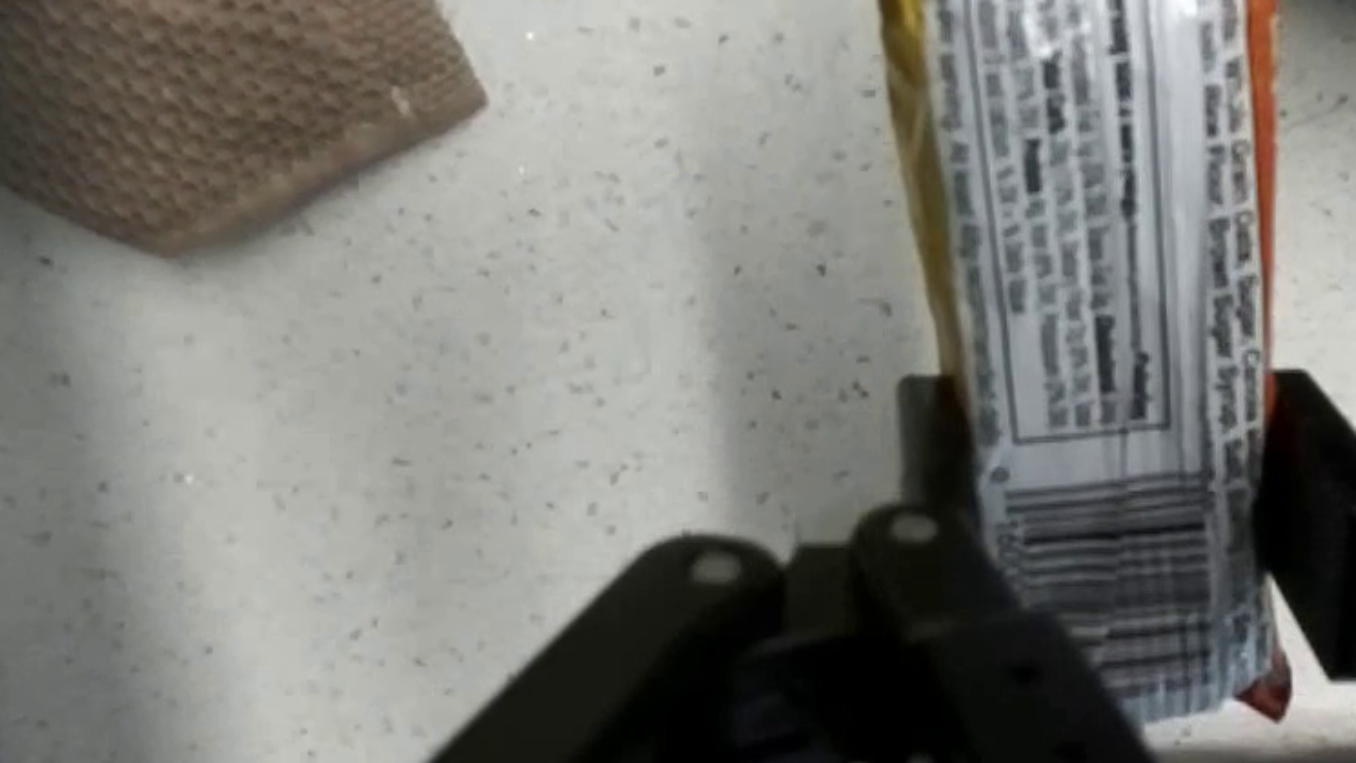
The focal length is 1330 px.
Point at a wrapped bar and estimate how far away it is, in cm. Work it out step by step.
Location: (1100, 186)
Edges: (930, 311), (1269, 224)
Size in the image = sqrt((1269 - 930)**2 + (311 - 224)**2) = 350 px
Real size ~ 3.9 cm
Distance from the camera = focal length * real size / size in the image = 1330 * 3.9 / 350 = 14.8 cm
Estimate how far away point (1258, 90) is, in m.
0.143
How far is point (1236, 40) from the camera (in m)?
0.139
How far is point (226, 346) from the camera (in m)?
0.315
